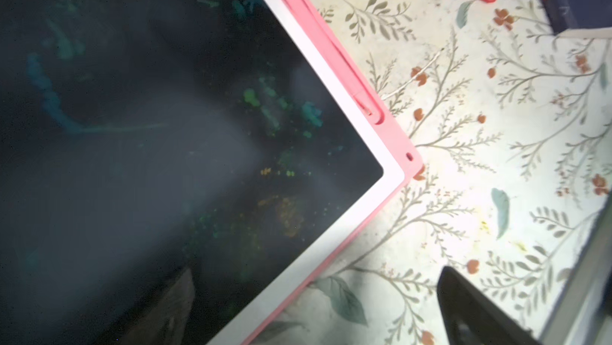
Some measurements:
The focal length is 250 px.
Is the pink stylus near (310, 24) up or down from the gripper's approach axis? Up.
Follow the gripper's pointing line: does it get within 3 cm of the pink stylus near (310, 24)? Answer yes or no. No.
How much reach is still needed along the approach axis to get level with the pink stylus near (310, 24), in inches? About 3.8 in.
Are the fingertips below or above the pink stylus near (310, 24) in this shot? Below.
